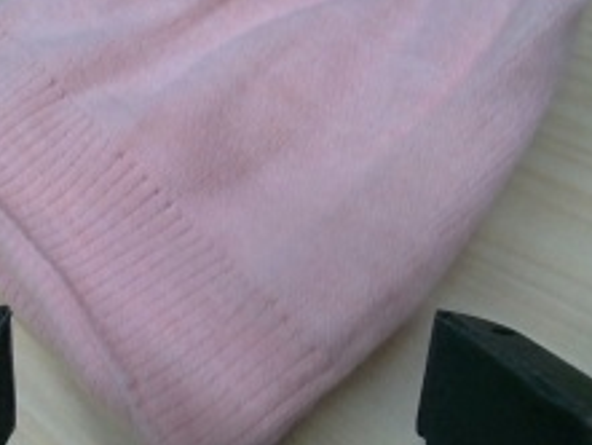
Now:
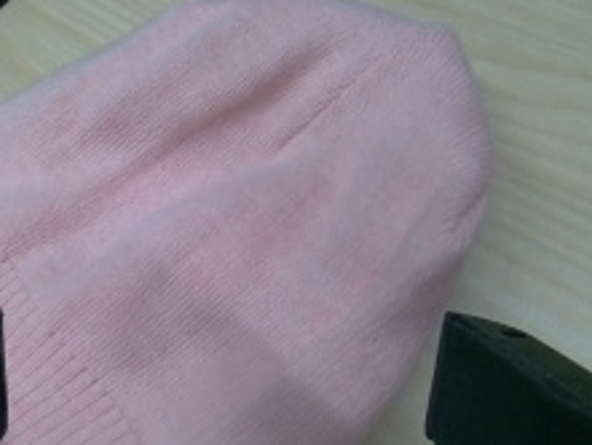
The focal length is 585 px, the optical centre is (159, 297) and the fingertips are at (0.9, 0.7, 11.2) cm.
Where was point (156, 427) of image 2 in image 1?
[241, 240]
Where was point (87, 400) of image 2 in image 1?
[161, 223]
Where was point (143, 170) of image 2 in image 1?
[208, 12]
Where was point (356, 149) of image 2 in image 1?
out of view
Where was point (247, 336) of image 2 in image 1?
[339, 142]
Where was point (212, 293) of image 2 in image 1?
[298, 101]
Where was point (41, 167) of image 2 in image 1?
[98, 12]
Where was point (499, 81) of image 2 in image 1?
out of view
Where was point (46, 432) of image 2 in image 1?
[117, 256]
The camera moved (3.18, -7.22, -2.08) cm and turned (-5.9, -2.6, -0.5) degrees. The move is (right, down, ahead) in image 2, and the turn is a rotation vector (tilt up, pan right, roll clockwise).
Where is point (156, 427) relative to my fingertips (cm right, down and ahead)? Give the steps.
Match in image 1: (241, 240)
Lens distortion: small
Corrected for the turn = (241, 240) rotated by (5.9, 2.6, 0.5) degrees = (271, 179)
Shift in y = 179 - 427 = -248 px
Pixels from centre = 179 - 297 = -118 px
Depth = (focal length * move down - pixels from centre * move ahead) / shift = (585 * (-7.22) - (-118) * (-2.08)) / (-248) = (-4223.7 - 245.44) / (-248) = -4469.14 / (-248) = 18.0 cm
Right of the camera = (x - centre x) * depth / focal length = (156 - 159) * 18.0 / 585 = -0.1 cm
Down from the camera = (y - centre y) * depth / focal length = (427 - 297) * 18.0 / 585 = 4.0 cm
From the fingertips = (right, down, depth) - fingertips = (-0.1, 4.0, 18.0) - (0.9, 0.7, 11.2) = (-1.0, 3.3, 6.8) cm
Between the fingers? no
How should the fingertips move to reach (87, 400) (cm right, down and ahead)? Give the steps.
Match in image 1: (161, 223)
Lens distortion: small
Corrected for the turn = (161, 223) rotated by (5.9, 2.6, 0.5) degrees = (189, 161)
Shift in y = 161 - 400 = -239 px
Pixels from centre = 161 - 297 = -136 px
Depth = (focal length * move down - pixels from centre * move ahead) / shift = (585 * (-7.22) - (-136) * (-2.08)) / (-239) = (-4223.7 - 282.88) / (-239) = -4506.58 / (-239) = 18.9 cm
Right of the camera = (x - centre x) * depth / focal length = (87 - 159) * 18.9 / 585 = -2.3 cm
Down from the camera = (y - centre y) * depth / focal length = (400 - 297) * 18.9 / 585 = 3.3 cm
From the fingertips = (right, down, depth) - fingertips = (-2.3, 3.3, 18.9) - (0.9, 0.7, 11.2) = (-3.2, 2.6, 7.7) cm
Between the fingers? no
